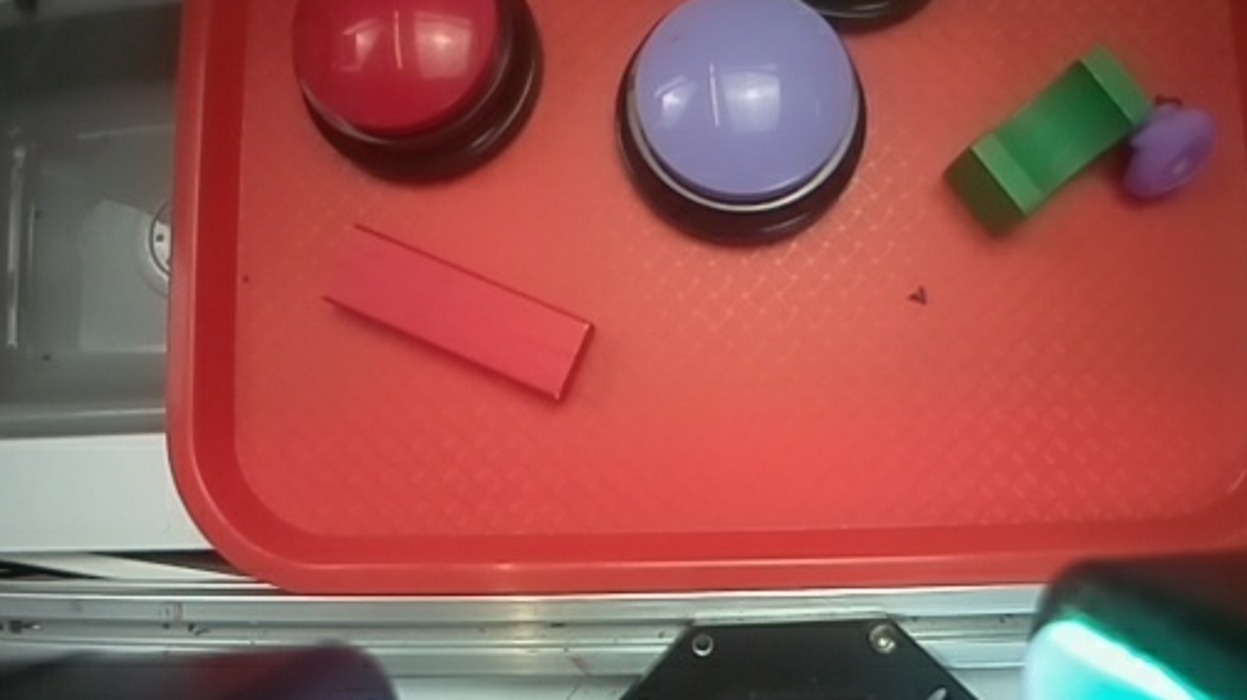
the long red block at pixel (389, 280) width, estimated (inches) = 1.1
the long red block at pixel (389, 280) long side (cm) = 9.0
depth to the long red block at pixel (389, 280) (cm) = 28.2
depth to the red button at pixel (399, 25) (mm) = 262
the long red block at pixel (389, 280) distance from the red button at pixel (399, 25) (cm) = 8.4
